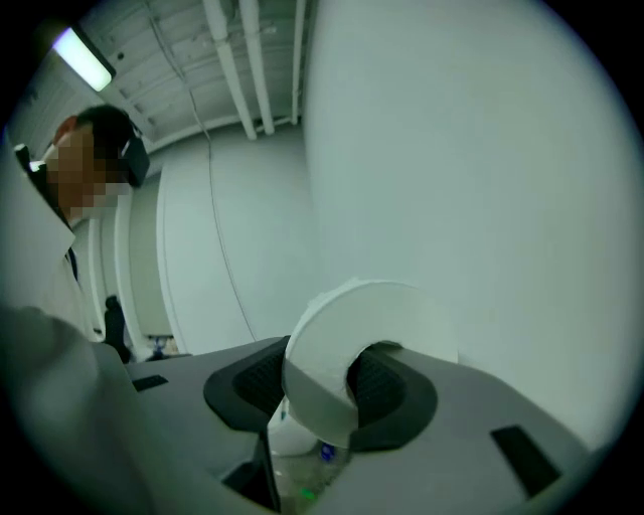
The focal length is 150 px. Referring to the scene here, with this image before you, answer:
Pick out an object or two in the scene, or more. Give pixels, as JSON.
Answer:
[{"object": "roll", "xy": [320, 357]}]

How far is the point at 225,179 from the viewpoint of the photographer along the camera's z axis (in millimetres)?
1009

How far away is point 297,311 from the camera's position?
1.09m
